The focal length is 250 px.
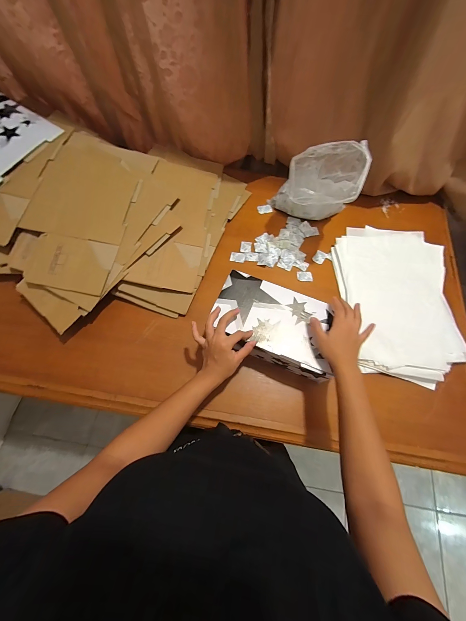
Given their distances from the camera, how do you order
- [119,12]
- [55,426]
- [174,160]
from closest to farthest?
1. [119,12]
2. [174,160]
3. [55,426]

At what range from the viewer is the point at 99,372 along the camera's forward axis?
0.601m

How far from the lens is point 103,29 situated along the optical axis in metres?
0.594

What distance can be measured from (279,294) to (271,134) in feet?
1.555

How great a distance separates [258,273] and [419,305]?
42.4 centimetres

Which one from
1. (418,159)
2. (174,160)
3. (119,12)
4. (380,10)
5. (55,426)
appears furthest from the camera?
(55,426)

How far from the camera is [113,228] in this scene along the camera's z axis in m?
0.640

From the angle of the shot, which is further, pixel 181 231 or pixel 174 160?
pixel 174 160

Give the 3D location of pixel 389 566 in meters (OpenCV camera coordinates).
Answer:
(0.158, 0.258, 0.254)

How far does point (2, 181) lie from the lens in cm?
65.4

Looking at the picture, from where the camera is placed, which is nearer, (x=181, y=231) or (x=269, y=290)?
(x=269, y=290)

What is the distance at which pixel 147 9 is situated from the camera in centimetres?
50.2

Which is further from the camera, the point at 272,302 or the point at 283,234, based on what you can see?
the point at 283,234

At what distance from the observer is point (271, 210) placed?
0.774 m

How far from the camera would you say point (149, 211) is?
66.6cm

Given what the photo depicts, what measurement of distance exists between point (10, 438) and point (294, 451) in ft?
4.536

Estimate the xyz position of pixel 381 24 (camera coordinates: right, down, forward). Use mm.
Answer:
(283, -546, 483)

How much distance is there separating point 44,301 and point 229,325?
0.442 m

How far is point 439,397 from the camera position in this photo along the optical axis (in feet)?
1.891

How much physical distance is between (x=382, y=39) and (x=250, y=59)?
26.0 cm

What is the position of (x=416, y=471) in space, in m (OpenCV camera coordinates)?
(0.845, 0.742, 1.164)

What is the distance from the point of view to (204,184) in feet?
2.489

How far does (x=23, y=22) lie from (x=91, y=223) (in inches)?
18.92
